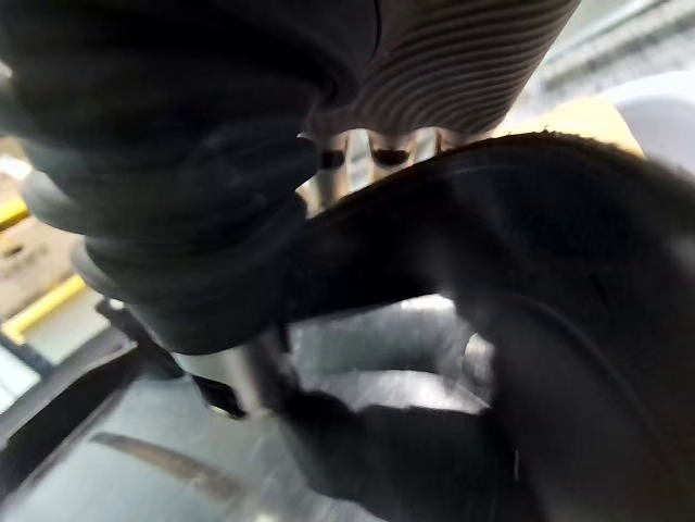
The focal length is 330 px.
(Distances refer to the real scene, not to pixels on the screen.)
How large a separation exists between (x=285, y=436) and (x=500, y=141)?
10.5 cm

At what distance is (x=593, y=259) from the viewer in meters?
0.078

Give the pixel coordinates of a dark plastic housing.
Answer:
[521, 250]

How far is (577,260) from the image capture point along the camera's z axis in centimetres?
8.1

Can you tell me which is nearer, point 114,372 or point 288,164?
point 288,164

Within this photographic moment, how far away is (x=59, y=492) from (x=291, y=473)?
12.2 centimetres

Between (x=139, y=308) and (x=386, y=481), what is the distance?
72 millimetres

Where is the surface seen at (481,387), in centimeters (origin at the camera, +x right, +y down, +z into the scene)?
(3.9, 3.1, 9.1)

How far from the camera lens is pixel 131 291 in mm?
67

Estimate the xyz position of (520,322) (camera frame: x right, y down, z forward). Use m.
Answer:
(0.050, 0.013, 0.091)

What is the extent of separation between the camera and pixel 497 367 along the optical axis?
3.56 inches

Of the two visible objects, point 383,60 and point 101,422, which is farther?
point 101,422

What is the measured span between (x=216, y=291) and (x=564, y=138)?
0.084 meters

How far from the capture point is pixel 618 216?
0.072 metres

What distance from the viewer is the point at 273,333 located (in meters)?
0.081

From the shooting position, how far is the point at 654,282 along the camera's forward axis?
68 millimetres

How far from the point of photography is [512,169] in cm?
8.0
